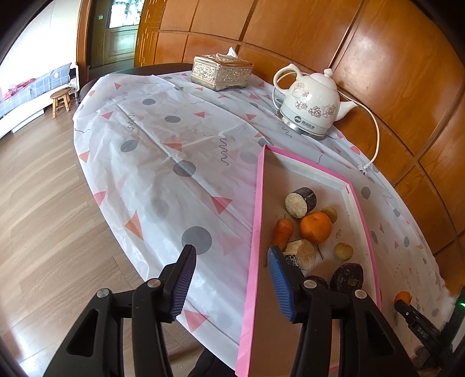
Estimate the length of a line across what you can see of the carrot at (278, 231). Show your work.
Real span ~ 2.1 cm
Opposite edges: (273, 229), (290, 237)
Span in pixels = sqrt((290 - 273)**2 + (237 - 229)**2) = 19 px
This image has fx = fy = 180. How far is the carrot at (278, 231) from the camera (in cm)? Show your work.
Distance = focal length * real span / span in pixels = 180 * 2.1 / 19 = 19.9 cm
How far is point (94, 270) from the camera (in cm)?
57.4
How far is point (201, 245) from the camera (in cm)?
17.5
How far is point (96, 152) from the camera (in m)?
0.217
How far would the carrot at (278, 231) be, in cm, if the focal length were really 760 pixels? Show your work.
Distance = focal length * real span / span in pixels = 760 * 2.1 / 19 = 84.0 cm
